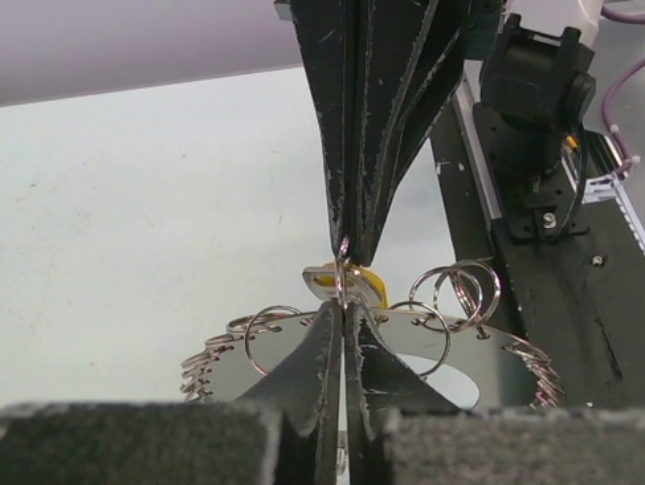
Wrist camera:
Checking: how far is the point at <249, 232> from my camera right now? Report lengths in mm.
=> Roughly 528 mm.
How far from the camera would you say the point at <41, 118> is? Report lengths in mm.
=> Roughly 719 mm.
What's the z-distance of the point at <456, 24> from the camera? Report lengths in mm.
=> Roughly 154 mm.
